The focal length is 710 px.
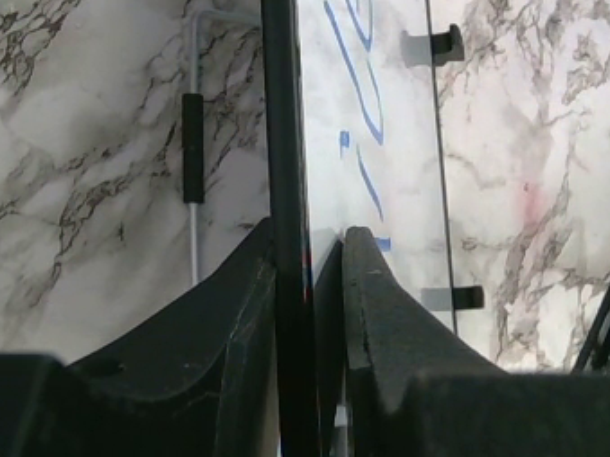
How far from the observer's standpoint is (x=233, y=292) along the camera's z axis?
10.6cm

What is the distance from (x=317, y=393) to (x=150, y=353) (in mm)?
38

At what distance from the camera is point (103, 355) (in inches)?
3.31

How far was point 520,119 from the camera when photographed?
0.475 metres

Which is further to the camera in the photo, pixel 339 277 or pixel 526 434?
pixel 339 277

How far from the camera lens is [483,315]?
1.439ft

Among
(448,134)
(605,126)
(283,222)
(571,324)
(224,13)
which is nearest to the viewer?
(283,222)

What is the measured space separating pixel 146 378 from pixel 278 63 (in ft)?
0.205

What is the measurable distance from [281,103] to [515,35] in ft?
1.347

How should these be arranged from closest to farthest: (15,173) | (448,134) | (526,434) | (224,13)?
(526,434)
(15,173)
(224,13)
(448,134)

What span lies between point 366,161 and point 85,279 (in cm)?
17.9

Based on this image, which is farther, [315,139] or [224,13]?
[224,13]

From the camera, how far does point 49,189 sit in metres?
0.308

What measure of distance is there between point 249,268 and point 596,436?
3.43 inches

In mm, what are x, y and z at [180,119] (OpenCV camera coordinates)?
(-60, -53, 342)

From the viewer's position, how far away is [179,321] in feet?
0.313

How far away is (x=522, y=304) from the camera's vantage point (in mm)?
459

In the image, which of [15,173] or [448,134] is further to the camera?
[448,134]

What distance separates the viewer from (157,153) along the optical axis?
0.334m

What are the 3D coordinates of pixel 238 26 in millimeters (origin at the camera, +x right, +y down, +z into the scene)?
(-35, -106, 362)

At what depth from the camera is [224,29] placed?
0.357 m

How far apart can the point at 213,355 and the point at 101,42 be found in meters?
0.274

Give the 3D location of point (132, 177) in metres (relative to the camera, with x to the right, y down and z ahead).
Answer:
(-0.079, -0.024, 0.327)
